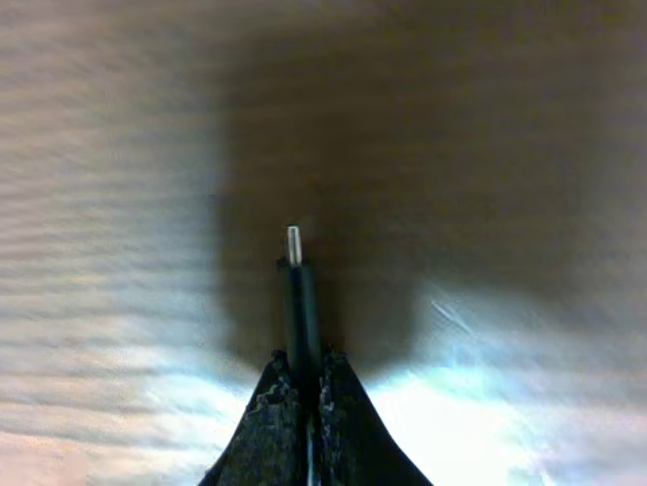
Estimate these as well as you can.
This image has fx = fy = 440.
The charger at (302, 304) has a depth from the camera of 8.6 cm.
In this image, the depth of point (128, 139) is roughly 8.1 cm.
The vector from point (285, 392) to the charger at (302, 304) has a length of 1.7 cm.
